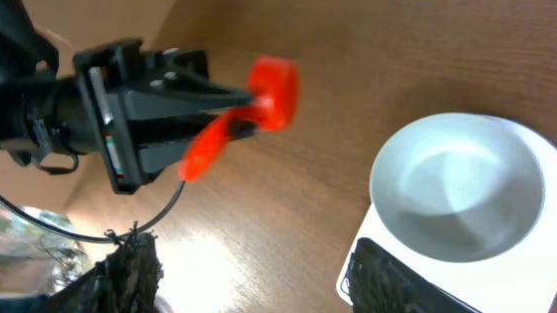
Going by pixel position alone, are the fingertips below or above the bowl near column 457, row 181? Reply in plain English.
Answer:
The fingertips appear below the bowl near column 457, row 181 in the frame.
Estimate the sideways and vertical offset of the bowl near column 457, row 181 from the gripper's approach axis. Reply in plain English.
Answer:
Aligning the claw with the bowl near column 457, row 181 in the gripper frame takes 17.8 cm to the right and 8.7 cm down.
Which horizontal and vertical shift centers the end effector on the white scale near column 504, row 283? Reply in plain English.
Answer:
Approximately 19.7 cm to the right and 14.4 cm down.
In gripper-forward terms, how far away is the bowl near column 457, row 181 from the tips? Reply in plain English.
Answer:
Something like 17.2 cm.
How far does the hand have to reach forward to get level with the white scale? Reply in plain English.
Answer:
About 11.2 cm.
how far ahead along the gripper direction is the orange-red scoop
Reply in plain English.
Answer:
Estimated 14.4 cm.
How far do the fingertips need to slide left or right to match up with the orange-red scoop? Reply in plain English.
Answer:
0.8 cm to the right or so.
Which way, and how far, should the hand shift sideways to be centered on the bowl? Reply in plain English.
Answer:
For the bowl: 17.8 cm to the right.
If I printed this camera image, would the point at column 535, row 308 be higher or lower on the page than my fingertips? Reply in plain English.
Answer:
In the camera image, the point at column 535, row 308 appears lower than the fingertips.
